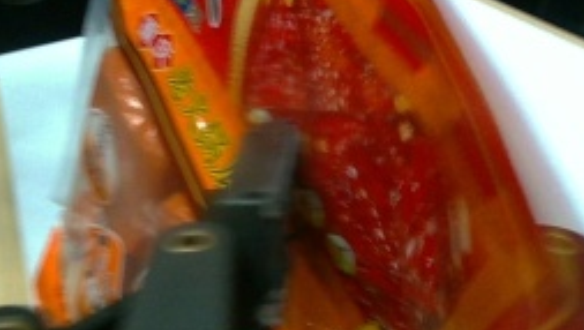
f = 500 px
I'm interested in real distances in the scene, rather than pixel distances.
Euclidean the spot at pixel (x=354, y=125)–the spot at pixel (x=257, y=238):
38 millimeters.
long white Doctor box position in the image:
Not found.
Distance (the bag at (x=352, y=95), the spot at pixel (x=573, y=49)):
454 millimeters.
